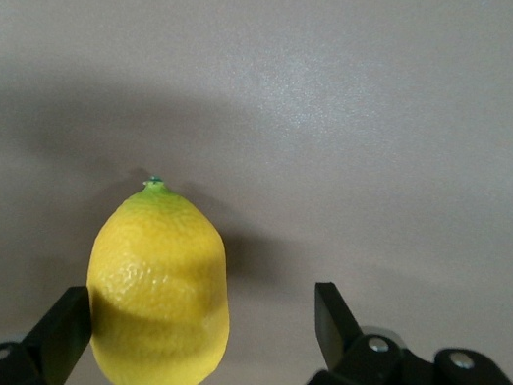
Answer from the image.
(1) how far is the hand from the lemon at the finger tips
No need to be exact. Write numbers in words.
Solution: Thirty-nine millimetres
